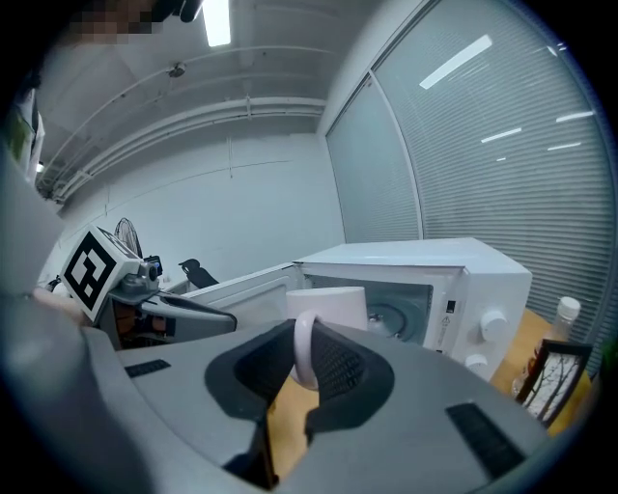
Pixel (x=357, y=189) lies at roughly 1.42m from the camera.
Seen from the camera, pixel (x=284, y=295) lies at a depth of 0.35m.
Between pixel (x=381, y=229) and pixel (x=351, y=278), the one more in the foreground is pixel (x=351, y=278).
